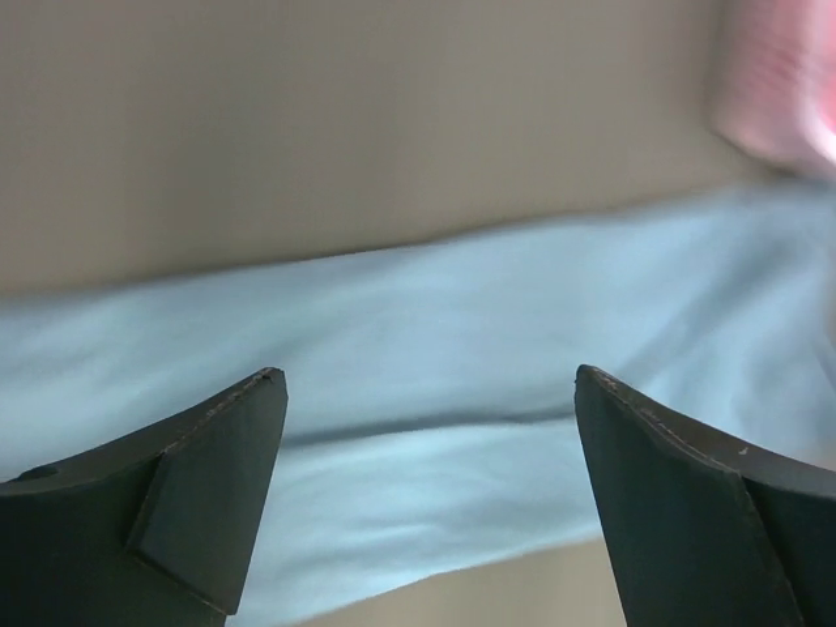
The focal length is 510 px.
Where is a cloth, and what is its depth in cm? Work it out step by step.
Pixel: (431, 457)
Edge pixels: (404, 248), (454, 568)
Span in pixels = √((454 - 404)² + (568 - 248)²) = 324 px
Physical span ≈ 23.3 cm
Depth = focal length × physical span / span in pixels = 510 × 23.3 / 324 = 36.7 cm
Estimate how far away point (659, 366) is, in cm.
40.6
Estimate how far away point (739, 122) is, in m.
0.410
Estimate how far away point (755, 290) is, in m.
0.433
